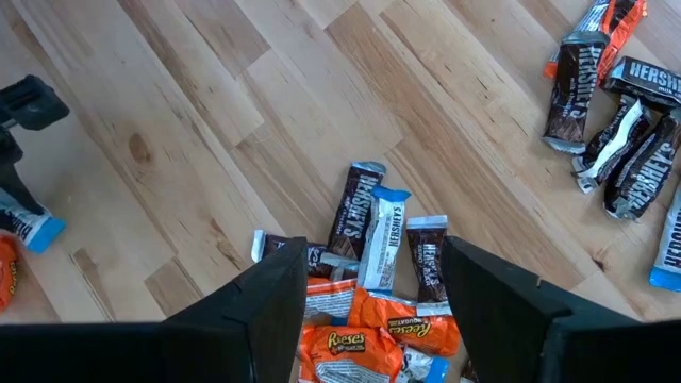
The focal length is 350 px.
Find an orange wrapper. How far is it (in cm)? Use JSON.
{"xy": [429, 333], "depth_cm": 25.8}
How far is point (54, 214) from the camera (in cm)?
32.6
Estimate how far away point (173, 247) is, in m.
0.31
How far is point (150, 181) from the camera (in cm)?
31.4
